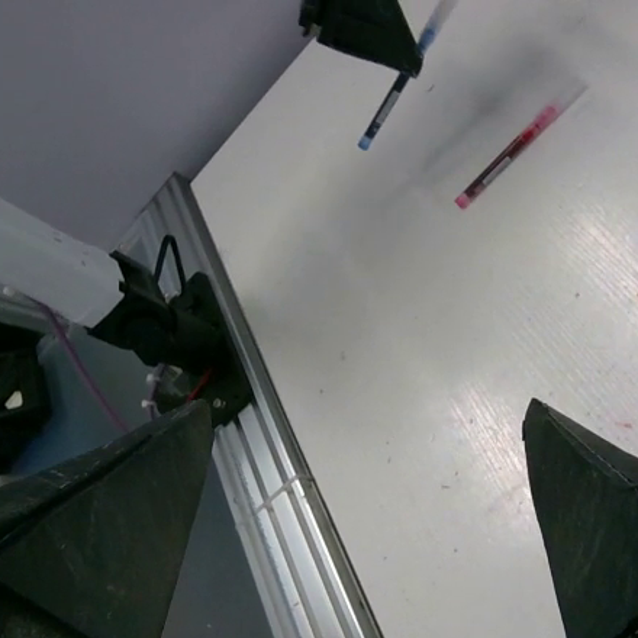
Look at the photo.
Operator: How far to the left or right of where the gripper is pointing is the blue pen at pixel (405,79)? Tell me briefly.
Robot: About 2 centimetres to the right, I think.
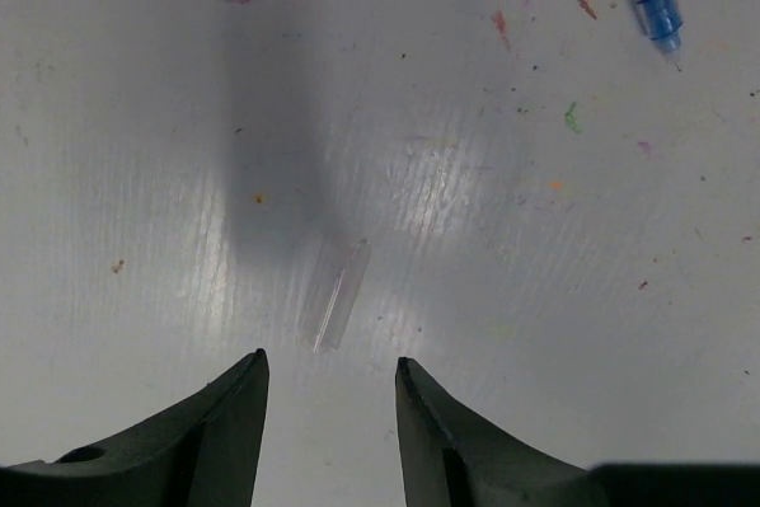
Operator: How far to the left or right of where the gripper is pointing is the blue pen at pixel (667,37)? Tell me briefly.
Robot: About 10 centimetres to the right, I think.
